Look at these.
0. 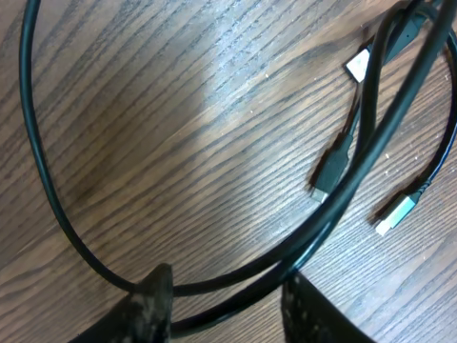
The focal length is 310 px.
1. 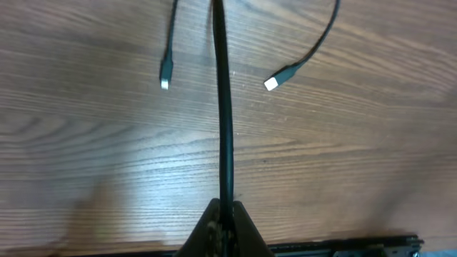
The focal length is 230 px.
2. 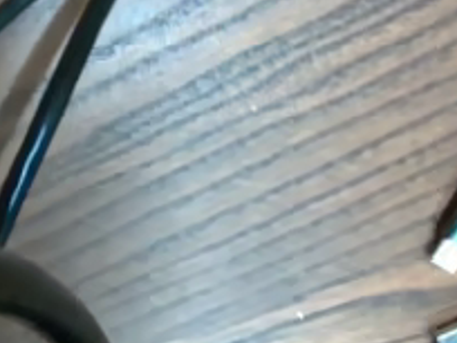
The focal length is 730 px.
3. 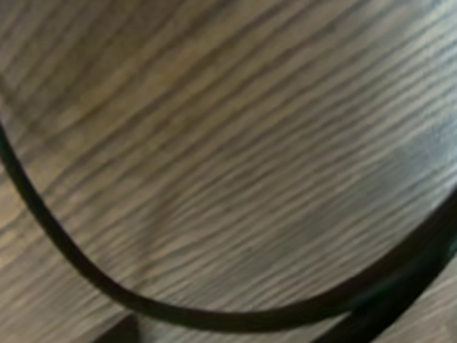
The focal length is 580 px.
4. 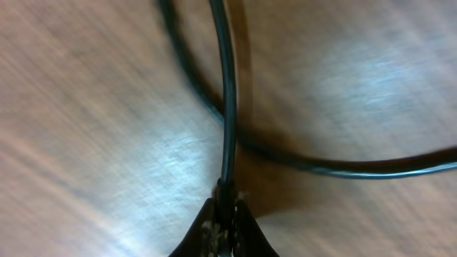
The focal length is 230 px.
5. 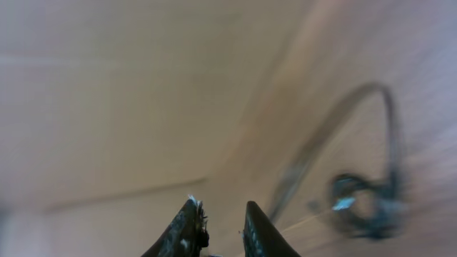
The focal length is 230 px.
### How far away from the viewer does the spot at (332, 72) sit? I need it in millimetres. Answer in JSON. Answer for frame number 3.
{"value_mm": 160}

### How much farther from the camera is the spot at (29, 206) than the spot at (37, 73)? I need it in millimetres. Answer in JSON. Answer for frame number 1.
{"value_mm": 50}

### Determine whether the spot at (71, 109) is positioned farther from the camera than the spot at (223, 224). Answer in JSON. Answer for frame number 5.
{"value": false}

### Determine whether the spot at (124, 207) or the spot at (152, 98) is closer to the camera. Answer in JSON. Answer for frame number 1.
{"value": "spot at (152, 98)"}

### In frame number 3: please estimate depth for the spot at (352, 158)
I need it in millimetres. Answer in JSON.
{"value_mm": 172}

